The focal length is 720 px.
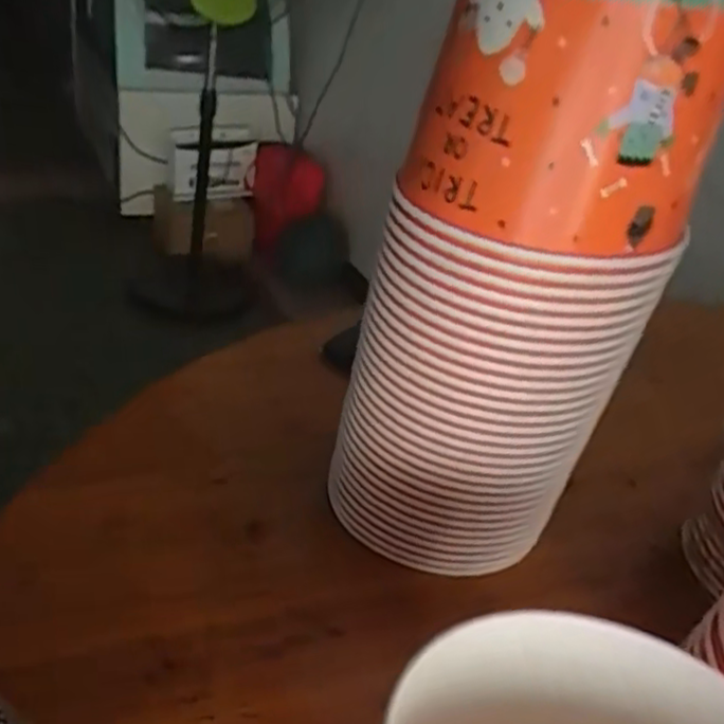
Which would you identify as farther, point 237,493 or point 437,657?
point 237,493

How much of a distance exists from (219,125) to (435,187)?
2.379 meters

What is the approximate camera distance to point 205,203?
2.779 m

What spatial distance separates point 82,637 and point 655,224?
37.9 cm

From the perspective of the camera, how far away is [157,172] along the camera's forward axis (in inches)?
107.97

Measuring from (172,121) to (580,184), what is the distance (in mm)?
2553

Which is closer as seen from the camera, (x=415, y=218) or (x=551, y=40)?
(x=551, y=40)

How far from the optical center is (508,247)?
386mm

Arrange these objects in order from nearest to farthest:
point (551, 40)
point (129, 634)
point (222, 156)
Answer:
point (551, 40) → point (129, 634) → point (222, 156)

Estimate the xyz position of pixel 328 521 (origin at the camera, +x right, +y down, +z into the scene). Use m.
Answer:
(-0.027, 0.121, 0.530)

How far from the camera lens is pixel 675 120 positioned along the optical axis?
370mm

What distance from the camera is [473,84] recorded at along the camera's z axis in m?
0.379

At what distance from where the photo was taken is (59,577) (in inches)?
17.10

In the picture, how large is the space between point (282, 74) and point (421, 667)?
8.605 feet

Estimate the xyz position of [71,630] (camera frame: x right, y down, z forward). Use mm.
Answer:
(-176, 161, 396)

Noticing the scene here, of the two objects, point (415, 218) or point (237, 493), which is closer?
point (415, 218)

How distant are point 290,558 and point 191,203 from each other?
241.8 centimetres

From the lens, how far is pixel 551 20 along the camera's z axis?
1.149 ft

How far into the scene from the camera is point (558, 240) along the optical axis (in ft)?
1.277

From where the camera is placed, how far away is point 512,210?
1.274ft

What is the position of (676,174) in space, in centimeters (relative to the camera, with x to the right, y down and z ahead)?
(14.2, -8.1, 38.8)

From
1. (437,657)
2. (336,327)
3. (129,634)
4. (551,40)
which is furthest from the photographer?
(336,327)

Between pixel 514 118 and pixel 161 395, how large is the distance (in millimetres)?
370
